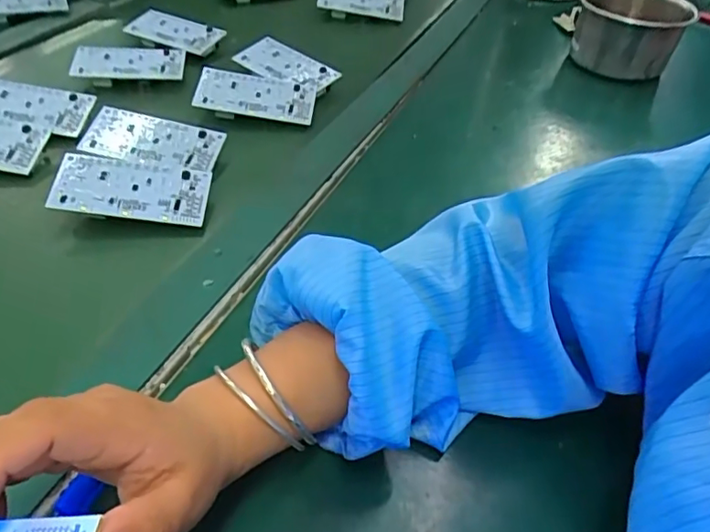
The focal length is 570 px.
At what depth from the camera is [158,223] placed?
41.6cm

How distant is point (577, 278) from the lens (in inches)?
11.17

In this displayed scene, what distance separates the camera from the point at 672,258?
254 mm

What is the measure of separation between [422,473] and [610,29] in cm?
58.4

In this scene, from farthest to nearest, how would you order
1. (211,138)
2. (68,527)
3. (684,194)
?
(211,138)
(684,194)
(68,527)

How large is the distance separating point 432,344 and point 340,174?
9.28 inches

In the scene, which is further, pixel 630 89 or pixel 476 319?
pixel 630 89

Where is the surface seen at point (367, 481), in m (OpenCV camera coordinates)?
(0.006, 0.112, 0.297)

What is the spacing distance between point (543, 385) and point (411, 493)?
92 millimetres

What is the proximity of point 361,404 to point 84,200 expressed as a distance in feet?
0.91

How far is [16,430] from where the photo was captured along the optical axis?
167 millimetres

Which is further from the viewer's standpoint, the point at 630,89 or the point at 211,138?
the point at 630,89

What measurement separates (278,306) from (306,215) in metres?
0.15

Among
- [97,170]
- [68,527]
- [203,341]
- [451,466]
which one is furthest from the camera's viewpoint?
[97,170]

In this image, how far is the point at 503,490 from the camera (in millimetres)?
304

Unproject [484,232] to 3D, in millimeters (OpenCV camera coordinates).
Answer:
(71, -18, 318)

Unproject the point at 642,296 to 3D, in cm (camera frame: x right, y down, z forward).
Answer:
(12.8, 1.4, 26.4)

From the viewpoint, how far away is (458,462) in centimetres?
31.0

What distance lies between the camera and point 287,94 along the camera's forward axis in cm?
54.8

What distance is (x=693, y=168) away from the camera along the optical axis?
262 millimetres

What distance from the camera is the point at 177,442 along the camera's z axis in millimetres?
210

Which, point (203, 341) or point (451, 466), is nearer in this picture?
point (451, 466)

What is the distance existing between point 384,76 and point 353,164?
0.19 metres
